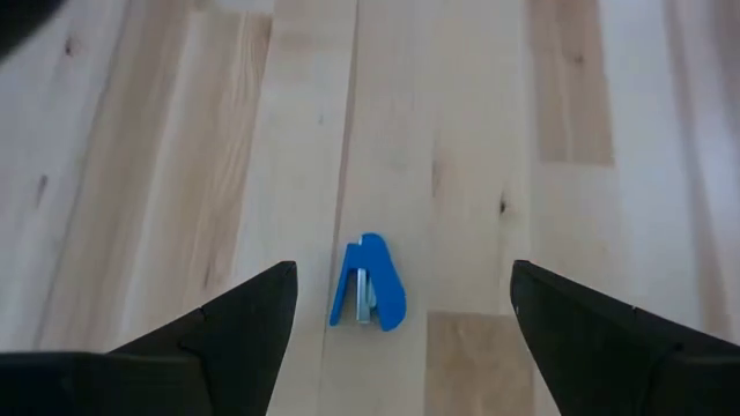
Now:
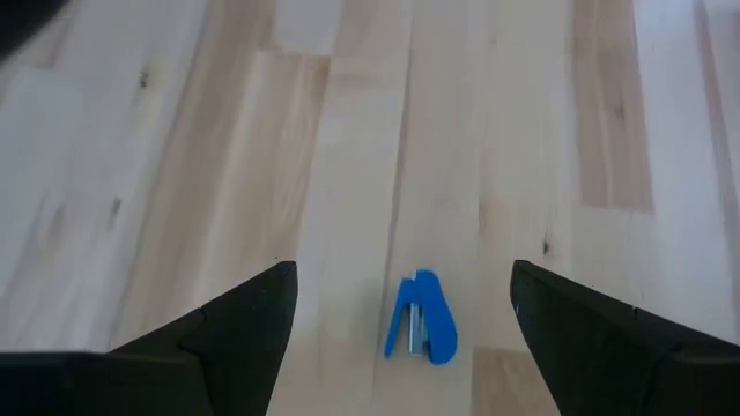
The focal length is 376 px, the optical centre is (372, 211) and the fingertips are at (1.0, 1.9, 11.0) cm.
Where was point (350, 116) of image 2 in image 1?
[295, 78]
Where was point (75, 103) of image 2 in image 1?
out of view
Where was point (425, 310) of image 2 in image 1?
[372, 275]
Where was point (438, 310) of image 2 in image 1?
[386, 275]
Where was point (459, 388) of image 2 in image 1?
[411, 355]
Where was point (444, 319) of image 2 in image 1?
[392, 284]
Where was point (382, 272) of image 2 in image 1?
[330, 236]
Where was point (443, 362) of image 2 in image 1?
[391, 328]
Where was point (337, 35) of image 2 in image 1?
out of view
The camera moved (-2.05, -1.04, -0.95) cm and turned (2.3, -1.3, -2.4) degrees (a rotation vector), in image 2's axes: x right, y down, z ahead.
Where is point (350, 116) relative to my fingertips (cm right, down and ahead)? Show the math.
Same point in image 1: (295, 78)
Lens distortion: small
Without the rotation = (295, 78) rotated by (-2.3, 1.3, 2.4) degrees = (310, 92)
Disparity in x = 310 - 350 = -40 px
Pixels from centre = 310 - 372 = -62 px
Depth = (focal length * move right - pixels from centre * move ahead) / disparity = (376 * (-2.05) - (-62) * (-0.95)) / (-40) = (-770.8 - 58.9) / (-40) = -829.7 / (-40) = 20.7 cm
Right of the camera = (x - centre x) * depth / focal length = (350 - 372) * 20.7 / 376 = -1.2 cm
Down from the camera = (y - centre y) * depth / focal length = (116 - 211) * 20.7 / 376 = -5.2 cm
From the fingertips = (right, down, depth) - fingertips = (-1.2, -5.2, 20.7) - (1.0, 1.9, 11.0) = (-2.2, -7.1, 9.7) cm
Between the fingers? no
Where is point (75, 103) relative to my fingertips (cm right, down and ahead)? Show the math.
Same point in image 1: out of view, so can't triangulate
Depth: about 20.2 cm
Right of the camera: about -16.2 cm
Down from the camera: about -5.9 cm
From the fingertips = (right, down, depth) - fingertips = (-16.2, -5.9, 20.2) - (1.0, 1.9, 11.0) = (-17.2, -7.8, 9.2) cm
Between the fingers? no
